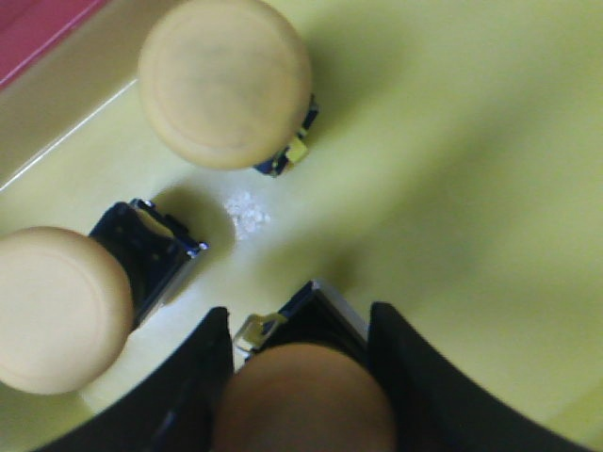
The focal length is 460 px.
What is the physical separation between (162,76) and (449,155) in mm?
114

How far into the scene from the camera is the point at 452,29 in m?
0.172

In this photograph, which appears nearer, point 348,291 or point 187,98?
point 187,98

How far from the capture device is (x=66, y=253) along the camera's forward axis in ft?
0.349

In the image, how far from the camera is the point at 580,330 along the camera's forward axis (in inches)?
6.99

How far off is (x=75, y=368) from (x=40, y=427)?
0.291 ft

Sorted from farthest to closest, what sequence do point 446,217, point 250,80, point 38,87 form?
point 446,217 → point 38,87 → point 250,80

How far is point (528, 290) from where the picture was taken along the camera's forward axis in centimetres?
17.7

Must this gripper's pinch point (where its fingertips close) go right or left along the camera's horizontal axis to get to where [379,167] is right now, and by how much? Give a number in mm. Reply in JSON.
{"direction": "right", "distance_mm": 28}

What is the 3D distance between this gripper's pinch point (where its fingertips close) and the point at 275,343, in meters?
0.016

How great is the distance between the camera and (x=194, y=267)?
0.594ft

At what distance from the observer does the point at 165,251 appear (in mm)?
145

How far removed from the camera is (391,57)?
0.571 feet

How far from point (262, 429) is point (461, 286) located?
118mm

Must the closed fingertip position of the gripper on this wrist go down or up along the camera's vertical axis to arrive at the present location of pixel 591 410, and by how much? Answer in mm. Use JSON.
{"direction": "down", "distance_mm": 43}

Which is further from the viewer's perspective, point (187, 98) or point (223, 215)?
point (223, 215)

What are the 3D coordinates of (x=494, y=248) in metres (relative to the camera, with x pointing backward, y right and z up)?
(-0.177, 0.074, -0.013)

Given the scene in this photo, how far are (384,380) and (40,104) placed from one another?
0.471 ft

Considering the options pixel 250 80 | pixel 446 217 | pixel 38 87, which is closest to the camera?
pixel 250 80

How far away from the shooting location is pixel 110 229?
0.145 meters

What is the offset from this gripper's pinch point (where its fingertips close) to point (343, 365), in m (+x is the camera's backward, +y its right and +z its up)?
(0.026, 0.006, 0.003)

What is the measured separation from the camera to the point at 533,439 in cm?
6.2

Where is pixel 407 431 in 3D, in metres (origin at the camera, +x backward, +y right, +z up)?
(-0.083, 0.019, -0.039)

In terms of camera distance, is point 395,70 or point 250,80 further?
point 395,70

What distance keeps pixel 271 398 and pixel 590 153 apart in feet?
0.505

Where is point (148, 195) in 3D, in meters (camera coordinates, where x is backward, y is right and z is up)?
(-0.181, -0.058, 0.008)
